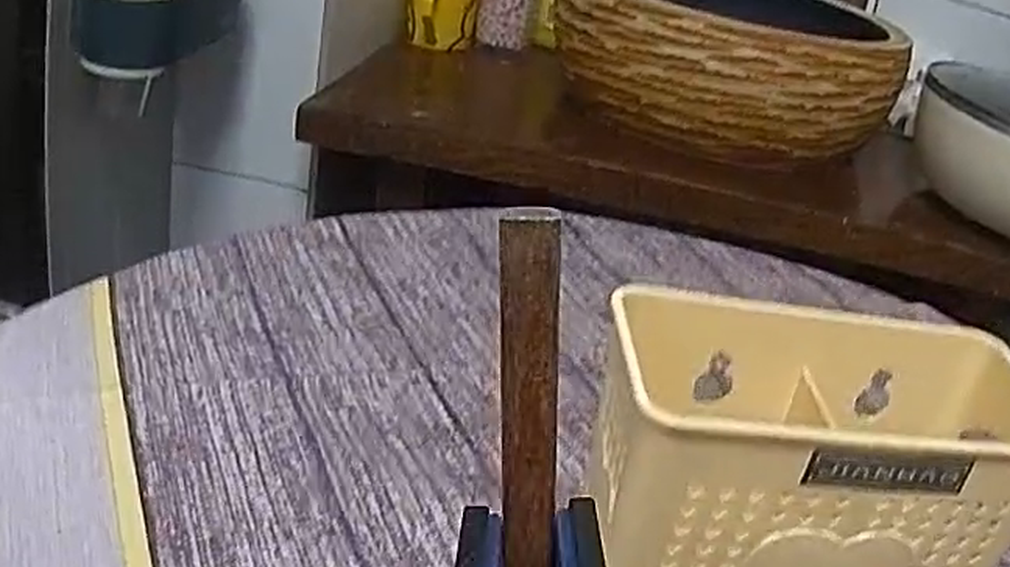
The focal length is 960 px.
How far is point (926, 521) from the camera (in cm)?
25.9
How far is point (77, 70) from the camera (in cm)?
74.7
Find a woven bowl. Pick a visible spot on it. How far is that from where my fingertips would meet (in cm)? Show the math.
Where the fingertips would meet: pixel (525, 534), depth ≈ 13.1 cm
Woven bowl: pixel (719, 66), depth ≈ 82.7 cm
Ahead = object depth - fingertip depth = 82.7 - 13.1 = 69.6 cm
Right of the fingertips ≈ 17.2 cm
Down from the fingertips ≈ -23.0 cm
Straight-line distance = √(ahead² + right² + down²) = √(69.6² + 17.2² + (-23.0)²) = 75.3 cm
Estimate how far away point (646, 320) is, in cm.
29.6
